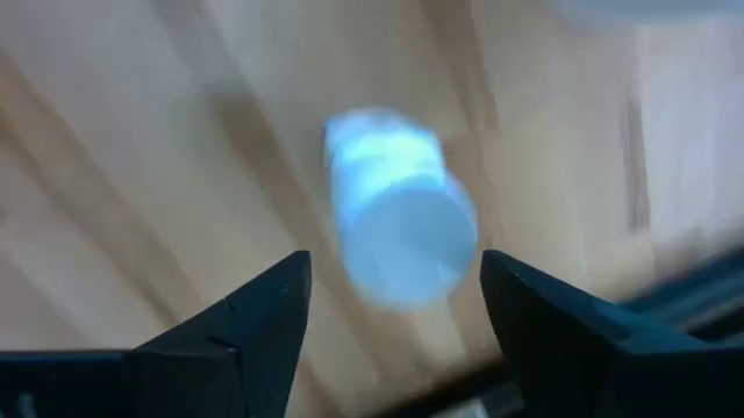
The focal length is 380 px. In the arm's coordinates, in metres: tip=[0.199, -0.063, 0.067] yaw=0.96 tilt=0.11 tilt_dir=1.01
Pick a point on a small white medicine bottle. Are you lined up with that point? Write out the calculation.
Small white medicine bottle: at (401, 226)
Where the gripper would land: (409, 274)
Gap right in the image ≈ -0.005 m
Gap up in the image ≈ 0.020 m
Image right, in the arm's axes = (cos(yaw), sin(yaw)) = (cos(0.96), sin(0.96)) = (0.574, 0.819)
Image up, in the arm's axes = (-sin(yaw), cos(yaw)) = (-0.819, 0.574)
Move = gap right × image right + gap up × image up = -0.005 × (0.574, 0.819) + 0.020 × (-0.819, 0.574) = (-0.019, 0.007) m
New position = tip + move = (0.199, -0.063) + (-0.019, 0.007) = (0.180, -0.056) m
Distance to move = √((-0.019)² + 0.007²) = 0.02025 m
Lined up (within 0.02 m)? 0.02025 ≥ 0.02, so no
